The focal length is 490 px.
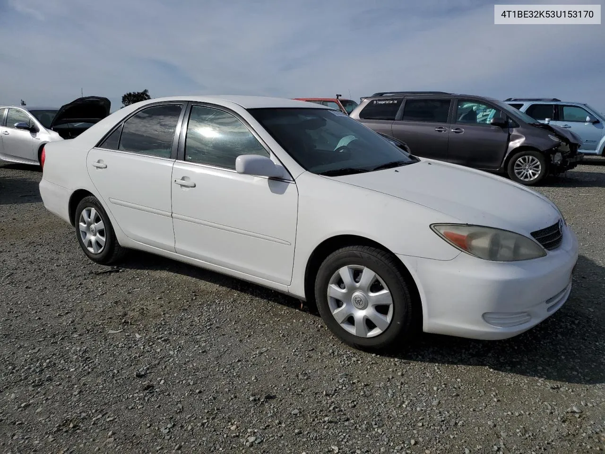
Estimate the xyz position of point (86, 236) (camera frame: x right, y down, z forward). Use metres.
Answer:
(-2.03, 0.09, 4.58)

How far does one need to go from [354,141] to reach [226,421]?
7.70ft

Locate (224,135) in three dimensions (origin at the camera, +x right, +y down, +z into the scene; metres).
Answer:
(-0.58, -0.67, 3.61)

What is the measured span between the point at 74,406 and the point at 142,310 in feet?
3.92

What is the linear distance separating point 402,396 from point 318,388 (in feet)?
1.50

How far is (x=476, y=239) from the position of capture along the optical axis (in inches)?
105

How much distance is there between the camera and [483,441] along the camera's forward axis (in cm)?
227

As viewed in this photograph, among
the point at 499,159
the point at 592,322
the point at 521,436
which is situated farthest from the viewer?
the point at 499,159

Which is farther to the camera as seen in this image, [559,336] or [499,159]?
[499,159]

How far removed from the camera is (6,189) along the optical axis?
29.1 feet

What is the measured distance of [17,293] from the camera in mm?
4000

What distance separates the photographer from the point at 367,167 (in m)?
3.48

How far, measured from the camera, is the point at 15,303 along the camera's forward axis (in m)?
3.80

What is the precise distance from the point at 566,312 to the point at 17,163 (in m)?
12.9

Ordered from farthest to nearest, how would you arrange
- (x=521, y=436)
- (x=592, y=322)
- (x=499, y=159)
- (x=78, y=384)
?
(x=499, y=159)
(x=592, y=322)
(x=78, y=384)
(x=521, y=436)

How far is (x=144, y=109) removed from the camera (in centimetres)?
422

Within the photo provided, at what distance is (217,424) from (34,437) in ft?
2.81

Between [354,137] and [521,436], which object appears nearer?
[521,436]

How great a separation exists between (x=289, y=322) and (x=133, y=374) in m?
1.11

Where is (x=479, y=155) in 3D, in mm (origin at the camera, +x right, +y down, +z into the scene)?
(3428, -1374, 9430)

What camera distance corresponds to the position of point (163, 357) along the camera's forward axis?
9.90 ft

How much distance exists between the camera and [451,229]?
8.79ft

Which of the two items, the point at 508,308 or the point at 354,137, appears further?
the point at 354,137
